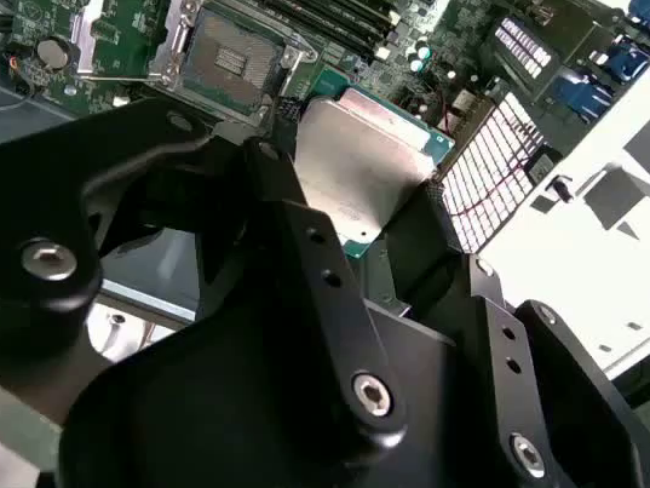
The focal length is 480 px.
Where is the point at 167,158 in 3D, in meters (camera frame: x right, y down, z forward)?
(-0.032, -0.018, 0.098)

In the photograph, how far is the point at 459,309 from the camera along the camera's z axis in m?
0.11

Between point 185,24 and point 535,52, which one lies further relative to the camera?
point 185,24

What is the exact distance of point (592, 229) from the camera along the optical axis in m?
0.42

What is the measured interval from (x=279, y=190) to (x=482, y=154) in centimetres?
22.6

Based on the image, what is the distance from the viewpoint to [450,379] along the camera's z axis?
3.53 inches

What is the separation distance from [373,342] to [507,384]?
28mm

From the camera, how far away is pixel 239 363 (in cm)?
7.0

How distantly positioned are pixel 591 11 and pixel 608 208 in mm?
209

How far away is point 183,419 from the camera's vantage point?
0.06 meters

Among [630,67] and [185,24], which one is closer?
[630,67]

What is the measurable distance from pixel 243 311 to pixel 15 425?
0.03 m

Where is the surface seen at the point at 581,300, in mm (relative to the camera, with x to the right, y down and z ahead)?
(254, 56, 477)

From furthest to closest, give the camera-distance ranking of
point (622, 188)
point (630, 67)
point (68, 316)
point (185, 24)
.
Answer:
point (622, 188)
point (185, 24)
point (630, 67)
point (68, 316)

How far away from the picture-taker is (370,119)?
15.2cm

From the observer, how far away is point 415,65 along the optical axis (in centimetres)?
31.3

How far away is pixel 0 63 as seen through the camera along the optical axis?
0.34m

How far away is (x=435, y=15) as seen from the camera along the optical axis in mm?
302

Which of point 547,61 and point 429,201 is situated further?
point 547,61

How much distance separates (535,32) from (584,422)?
217 millimetres

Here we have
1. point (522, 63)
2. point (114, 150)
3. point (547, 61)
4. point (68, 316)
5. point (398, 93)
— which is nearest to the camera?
point (68, 316)

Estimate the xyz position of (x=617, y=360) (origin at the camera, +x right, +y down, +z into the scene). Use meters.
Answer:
(0.325, 0.129, 0.536)

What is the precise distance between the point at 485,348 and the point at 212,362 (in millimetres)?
52
